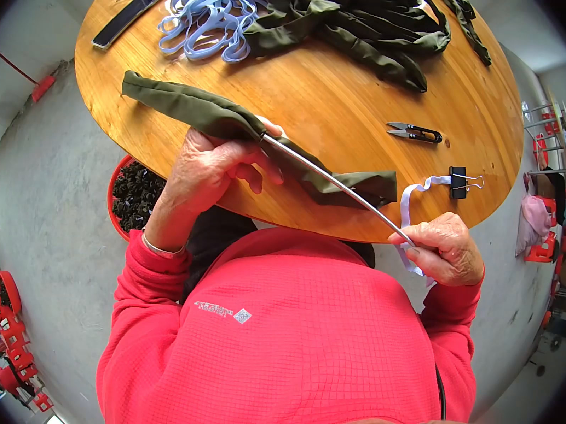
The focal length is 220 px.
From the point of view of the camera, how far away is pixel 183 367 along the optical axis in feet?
0.36

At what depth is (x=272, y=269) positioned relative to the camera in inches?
8.76

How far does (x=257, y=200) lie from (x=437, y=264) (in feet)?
0.68

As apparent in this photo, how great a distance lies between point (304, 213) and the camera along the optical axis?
25.5cm

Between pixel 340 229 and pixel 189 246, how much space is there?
1.079ft

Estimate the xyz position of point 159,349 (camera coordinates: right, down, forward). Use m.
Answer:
(-0.097, 0.110, 0.126)

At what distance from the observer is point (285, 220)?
0.25 meters

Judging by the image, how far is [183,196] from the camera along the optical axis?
173mm

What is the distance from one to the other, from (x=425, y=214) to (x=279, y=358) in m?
0.27

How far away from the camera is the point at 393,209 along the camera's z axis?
0.27 metres

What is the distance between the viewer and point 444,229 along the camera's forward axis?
16.2cm

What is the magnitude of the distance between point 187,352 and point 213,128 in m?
0.18

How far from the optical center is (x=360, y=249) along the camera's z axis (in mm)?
511

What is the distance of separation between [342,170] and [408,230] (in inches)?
4.39

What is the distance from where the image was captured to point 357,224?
0.26 meters

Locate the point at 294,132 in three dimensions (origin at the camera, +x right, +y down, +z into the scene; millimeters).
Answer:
(14, -96, 251)

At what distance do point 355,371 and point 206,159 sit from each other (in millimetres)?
212

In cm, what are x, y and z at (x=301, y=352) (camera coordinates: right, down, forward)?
(1.5, 11.1, 14.5)
